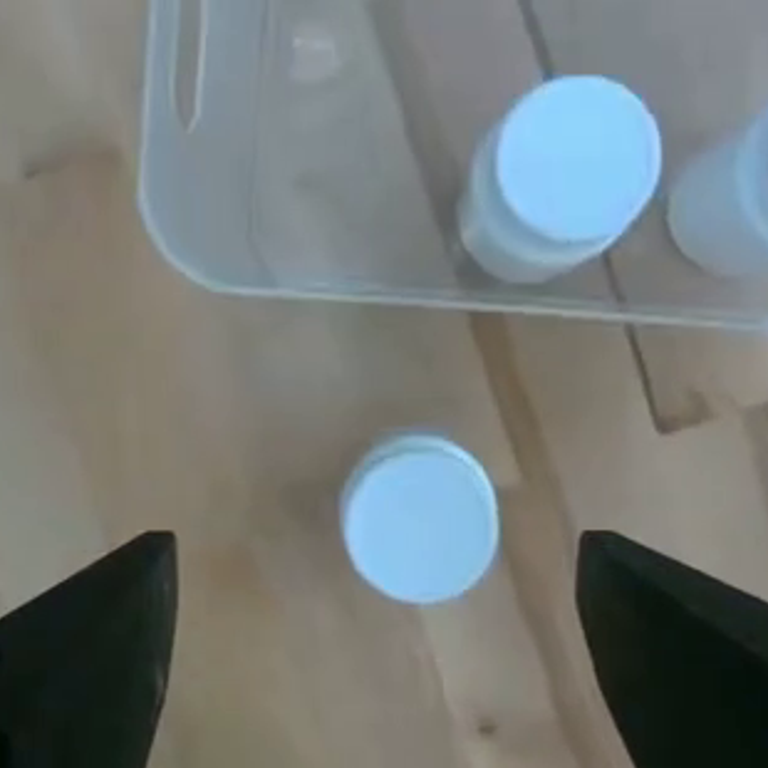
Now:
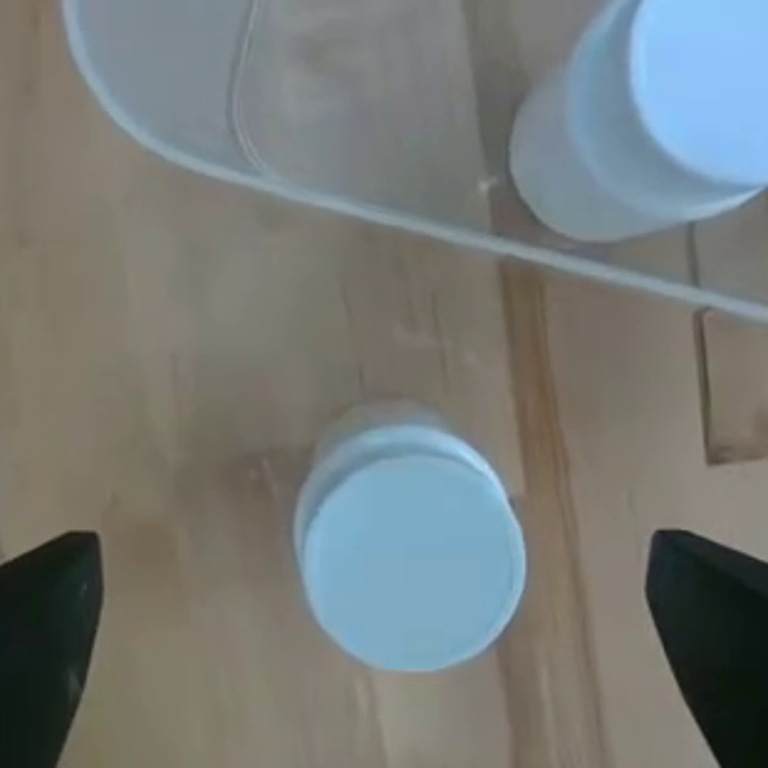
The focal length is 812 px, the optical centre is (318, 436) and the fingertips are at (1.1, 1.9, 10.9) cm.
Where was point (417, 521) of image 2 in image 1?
[421, 498]
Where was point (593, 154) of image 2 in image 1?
[498, 232]
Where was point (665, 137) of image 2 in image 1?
[531, 219]
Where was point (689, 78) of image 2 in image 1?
[541, 177]
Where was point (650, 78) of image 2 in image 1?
[511, 182]
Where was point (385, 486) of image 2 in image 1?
[391, 479]
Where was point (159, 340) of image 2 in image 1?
[225, 408]
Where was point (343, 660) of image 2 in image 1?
[402, 625]
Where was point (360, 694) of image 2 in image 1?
[421, 658]
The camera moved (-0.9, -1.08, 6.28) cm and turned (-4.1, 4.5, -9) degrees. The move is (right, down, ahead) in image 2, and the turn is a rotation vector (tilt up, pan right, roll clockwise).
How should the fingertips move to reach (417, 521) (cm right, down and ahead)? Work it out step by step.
Match in image 1: (421, 498)
Lens distortion: small
Without the rotation = (421, 498) rotated by (4.1, -4.5, 9) degrees = (350, 450)
Parallax in y = 450 - 521 = -71 px
Pixels from centre = 450 - 436 = 14 px
Depth = (focal length * move down - pixels from centre * move ahead) / parallax = (812 * (-1.08) - 14 * 6.28) / (-71) = (-876.96 - 87.92) / (-71) = -964.88 / (-71) = 13.6 cm
Right of the camera = (x - centre x) * depth / focal length = (417 - 318) * 13.6 / 812 = 1.7 cm
Down from the camera = (y - centre y) * depth / focal length = (521 - 436) * 13.6 / 812 = 1.4 cm
Offset = (right, down, depth) - fingertips = (1.7, 1.4, 13.6) - (1.1, 1.9, 10.9) = (0.6, -0.5, 2.7) cm
Is that point where the fingertips would close? no
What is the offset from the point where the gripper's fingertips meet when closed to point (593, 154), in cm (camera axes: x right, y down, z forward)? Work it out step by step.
Match in image 1: (498, 232)
Lens distortion: small
Without the rotation = (498, 232) rotated by (4.1, -4.5, 9) degrees = (469, 199)
Parallax in x = 469 - 593 = -124 px
Pixels from centre = 469 - 318 = 151 px
Depth = (focal length * move right - pixels from centre * move ahead) / parallax = (812 * (-0.9) - 151 * 6.28) / (-124) = (-730.8 - 948.28) / (-124) = -1679.08 / (-124) = 13.5 cm
Right of the camera = (x - centre x) * depth / focal length = (593 - 318) * 13.5 / 812 = 4.6 cm
Down from the camera = (y - centre y) * depth / focal length = (154 - 436) * 13.5 / 812 = -4.7 cm
Offset = (right, down, depth) - fingertips = (4.6, -4.7, 13.5) - (1.1, 1.9, 10.9) = (3.5, -6.6, 2.6) cm
Is that point where the fingertips would close? no
